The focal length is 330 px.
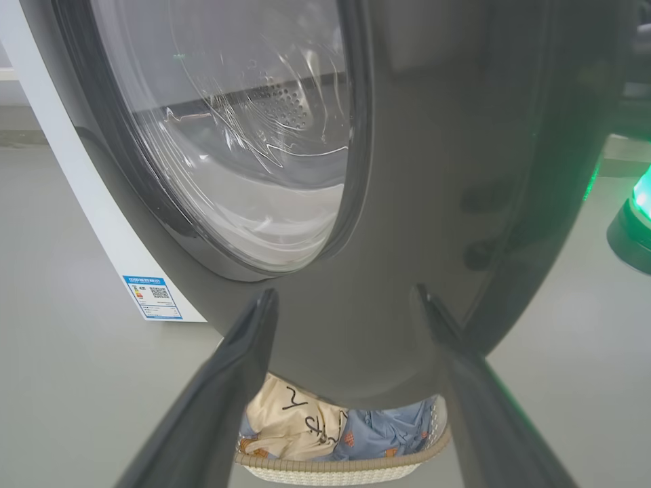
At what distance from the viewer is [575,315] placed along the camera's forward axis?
2.045 feet

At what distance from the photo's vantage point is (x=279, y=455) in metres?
0.405

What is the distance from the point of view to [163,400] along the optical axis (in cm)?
51.4

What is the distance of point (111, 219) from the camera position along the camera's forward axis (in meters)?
0.462

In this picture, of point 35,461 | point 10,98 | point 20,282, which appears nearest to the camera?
point 35,461

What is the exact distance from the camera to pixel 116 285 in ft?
2.283

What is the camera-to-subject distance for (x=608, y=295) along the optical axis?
26.03 inches

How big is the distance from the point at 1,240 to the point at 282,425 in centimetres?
82.6

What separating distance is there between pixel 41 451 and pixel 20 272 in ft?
1.403

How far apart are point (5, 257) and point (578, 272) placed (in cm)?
128.5

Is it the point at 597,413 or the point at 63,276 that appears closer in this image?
the point at 597,413

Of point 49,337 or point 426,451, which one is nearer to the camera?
point 426,451

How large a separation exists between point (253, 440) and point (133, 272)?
0.303m

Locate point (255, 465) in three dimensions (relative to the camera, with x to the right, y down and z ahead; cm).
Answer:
(-6.8, 21.6, 33.3)

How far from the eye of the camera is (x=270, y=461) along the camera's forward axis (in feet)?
1.099

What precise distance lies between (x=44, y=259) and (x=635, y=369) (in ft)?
3.877

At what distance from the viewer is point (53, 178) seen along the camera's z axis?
1.036 metres

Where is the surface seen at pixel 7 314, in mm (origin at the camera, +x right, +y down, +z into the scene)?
(-583, 128, 639)

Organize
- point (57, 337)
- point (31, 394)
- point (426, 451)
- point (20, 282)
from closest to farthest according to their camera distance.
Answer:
point (426, 451) → point (31, 394) → point (57, 337) → point (20, 282)

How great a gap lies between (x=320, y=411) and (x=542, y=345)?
421mm

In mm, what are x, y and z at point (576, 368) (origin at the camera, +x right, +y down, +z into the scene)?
(431, 215, 536)

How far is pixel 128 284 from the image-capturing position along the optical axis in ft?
1.792

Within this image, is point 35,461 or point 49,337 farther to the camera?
point 49,337
